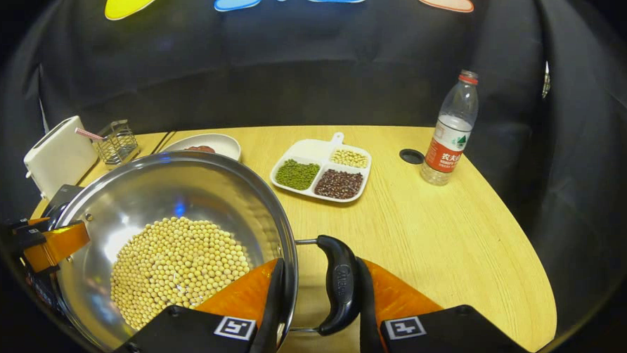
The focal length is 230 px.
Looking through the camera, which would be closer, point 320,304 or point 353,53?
point 320,304

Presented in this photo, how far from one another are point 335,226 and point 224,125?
1.486ft

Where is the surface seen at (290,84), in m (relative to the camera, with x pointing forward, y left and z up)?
(0.506, 0.057, 0.252)

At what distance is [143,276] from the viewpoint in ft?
0.51

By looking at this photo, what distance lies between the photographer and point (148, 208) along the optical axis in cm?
21.3

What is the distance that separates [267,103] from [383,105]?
0.30 meters

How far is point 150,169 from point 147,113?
510 millimetres

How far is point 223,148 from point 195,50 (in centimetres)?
30.7

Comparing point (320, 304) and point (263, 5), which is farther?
point (263, 5)

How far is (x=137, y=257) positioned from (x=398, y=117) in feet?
2.08

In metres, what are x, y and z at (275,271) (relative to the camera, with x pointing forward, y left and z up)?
(0.122, 0.023, -0.064)

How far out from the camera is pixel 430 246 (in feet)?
0.87

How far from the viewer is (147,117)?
544 millimetres

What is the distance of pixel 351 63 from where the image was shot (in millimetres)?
468

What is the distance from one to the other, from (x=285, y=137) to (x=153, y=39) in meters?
0.50

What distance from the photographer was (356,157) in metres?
0.42

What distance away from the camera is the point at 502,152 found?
1.943 ft

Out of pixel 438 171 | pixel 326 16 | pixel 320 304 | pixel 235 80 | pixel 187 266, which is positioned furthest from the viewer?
pixel 235 80

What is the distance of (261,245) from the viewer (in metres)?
0.19

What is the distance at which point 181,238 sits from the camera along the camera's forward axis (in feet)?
0.66

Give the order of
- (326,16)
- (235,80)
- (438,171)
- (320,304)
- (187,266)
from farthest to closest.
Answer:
(235,80)
(326,16)
(438,171)
(320,304)
(187,266)

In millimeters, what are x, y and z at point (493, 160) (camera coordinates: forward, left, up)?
(618, -641, 56)

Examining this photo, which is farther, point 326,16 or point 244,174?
point 326,16
